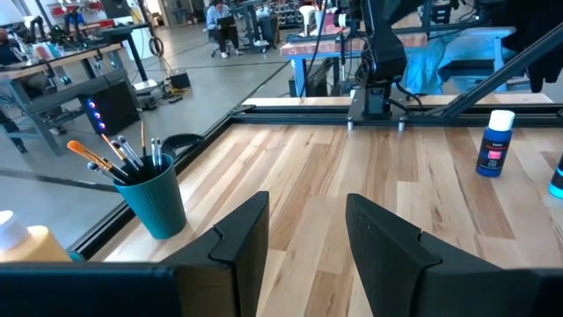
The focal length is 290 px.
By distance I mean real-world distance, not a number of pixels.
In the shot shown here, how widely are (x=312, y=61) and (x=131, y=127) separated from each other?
98.12 inches

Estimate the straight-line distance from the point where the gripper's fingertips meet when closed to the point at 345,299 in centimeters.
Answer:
23.9

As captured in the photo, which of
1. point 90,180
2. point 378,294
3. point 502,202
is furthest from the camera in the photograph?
point 90,180

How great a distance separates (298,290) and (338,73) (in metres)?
2.637

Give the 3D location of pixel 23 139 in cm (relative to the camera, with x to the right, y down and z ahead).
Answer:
(-294.7, -24.0, 320.0)

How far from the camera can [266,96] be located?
3438 mm

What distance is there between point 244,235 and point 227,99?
11.935 feet

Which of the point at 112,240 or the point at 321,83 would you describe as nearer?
the point at 112,240

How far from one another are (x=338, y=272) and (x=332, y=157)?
0.260 m

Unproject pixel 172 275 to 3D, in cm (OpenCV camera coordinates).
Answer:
(-1.3, 1.4, 3.5)

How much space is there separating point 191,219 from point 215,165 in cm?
16.0

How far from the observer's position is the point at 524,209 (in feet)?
1.224

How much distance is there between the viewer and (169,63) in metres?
4.929

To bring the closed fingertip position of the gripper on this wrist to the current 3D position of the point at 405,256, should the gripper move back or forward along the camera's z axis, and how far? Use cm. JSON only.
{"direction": "back", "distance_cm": 4.5}

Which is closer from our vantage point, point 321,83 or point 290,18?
point 321,83

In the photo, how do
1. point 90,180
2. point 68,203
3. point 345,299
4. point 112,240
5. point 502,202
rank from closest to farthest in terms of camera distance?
point 345,299
point 502,202
point 112,240
point 68,203
point 90,180

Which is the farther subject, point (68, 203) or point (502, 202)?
point (68, 203)

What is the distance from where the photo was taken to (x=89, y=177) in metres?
2.385

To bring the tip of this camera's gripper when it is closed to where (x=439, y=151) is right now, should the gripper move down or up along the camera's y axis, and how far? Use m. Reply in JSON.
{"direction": "up", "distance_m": 0.037}

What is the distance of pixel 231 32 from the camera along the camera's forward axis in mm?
5200

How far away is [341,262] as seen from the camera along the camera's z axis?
0.344 m

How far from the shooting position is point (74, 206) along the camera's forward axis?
2040 mm

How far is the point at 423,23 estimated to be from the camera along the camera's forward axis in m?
1.582

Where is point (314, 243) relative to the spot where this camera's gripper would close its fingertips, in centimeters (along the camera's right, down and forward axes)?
(3.1, 9.0, 26.6)

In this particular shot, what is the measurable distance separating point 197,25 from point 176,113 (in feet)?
10.229

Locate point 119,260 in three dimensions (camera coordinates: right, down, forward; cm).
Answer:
(-23.1, 14.0, 39.8)

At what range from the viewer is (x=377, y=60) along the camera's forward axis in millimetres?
546
